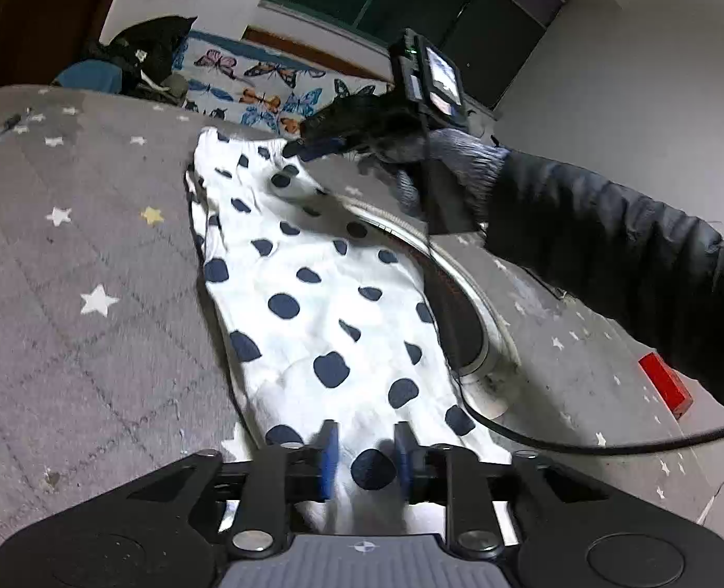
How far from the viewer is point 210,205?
0.294 m

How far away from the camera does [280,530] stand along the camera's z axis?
59 mm

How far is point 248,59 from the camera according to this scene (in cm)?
154.8

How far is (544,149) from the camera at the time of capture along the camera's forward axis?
2404 millimetres

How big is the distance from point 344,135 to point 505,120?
3023 millimetres

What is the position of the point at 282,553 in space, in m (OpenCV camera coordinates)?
(-0.013, 0.043, 0.053)

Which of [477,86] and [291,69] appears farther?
[477,86]

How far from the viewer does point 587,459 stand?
0.956ft

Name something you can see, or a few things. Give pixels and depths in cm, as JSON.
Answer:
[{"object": "grey star-patterned table", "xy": [77, 283], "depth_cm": 18.8}, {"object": "round metal-rimmed fixture", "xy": [473, 304], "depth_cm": 41.4}]

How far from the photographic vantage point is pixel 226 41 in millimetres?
1513

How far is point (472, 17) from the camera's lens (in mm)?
2361

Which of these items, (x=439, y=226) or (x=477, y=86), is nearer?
(x=439, y=226)

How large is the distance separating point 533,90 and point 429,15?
0.990 meters

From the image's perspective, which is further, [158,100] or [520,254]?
[158,100]

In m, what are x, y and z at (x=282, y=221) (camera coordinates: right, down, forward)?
(-0.067, -0.063, 0.325)

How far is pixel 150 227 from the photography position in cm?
26.0

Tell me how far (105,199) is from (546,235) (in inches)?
13.65

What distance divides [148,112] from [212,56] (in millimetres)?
1417
